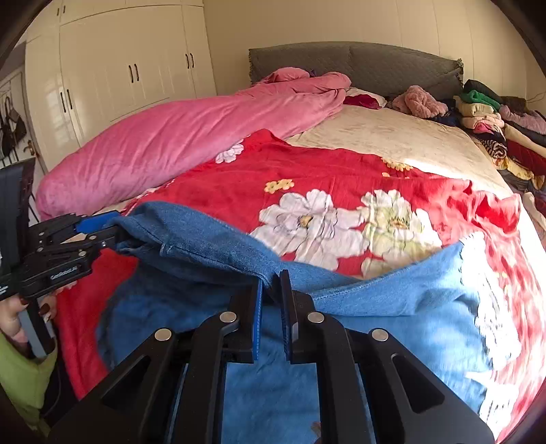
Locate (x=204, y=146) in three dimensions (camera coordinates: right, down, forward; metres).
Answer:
(-0.181, -0.213, 0.523)

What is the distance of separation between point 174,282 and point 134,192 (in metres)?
0.386

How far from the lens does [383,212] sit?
299 millimetres

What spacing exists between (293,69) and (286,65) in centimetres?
87.0

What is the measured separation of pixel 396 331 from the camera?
0.528 feet

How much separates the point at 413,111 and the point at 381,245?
57.08 inches

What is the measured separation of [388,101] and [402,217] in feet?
5.221

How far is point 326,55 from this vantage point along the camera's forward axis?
1409 millimetres

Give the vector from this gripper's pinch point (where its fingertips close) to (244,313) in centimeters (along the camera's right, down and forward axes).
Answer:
(-1.2, 0.1, -4.7)

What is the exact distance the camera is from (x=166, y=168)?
0.489m

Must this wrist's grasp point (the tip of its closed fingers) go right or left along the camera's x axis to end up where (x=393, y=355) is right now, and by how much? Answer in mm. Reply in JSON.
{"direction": "right", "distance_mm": 41}

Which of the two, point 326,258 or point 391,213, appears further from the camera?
point 391,213

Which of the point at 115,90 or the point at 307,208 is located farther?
the point at 115,90

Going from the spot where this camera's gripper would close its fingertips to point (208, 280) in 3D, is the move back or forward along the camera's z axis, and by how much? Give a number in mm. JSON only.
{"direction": "forward", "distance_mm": 23}

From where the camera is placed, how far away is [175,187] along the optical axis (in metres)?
0.423

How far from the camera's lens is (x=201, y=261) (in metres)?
0.136

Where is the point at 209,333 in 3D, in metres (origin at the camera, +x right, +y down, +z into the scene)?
(-0.022, 0.039, 0.065)

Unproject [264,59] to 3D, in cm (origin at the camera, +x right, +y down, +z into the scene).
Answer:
(-6.2, -171.2, 168.3)

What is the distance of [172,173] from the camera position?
19.90 inches

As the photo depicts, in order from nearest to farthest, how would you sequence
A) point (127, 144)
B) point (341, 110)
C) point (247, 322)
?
point (247, 322) → point (127, 144) → point (341, 110)

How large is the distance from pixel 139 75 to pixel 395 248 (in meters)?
2.524

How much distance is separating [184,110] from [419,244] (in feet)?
2.082

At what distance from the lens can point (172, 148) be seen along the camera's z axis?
0.480 meters

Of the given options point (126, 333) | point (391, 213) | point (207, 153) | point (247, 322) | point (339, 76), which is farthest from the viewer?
point (339, 76)

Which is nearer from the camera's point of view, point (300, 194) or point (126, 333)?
point (126, 333)

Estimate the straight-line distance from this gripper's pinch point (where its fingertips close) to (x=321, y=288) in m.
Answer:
0.046

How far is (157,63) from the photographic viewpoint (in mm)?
1531
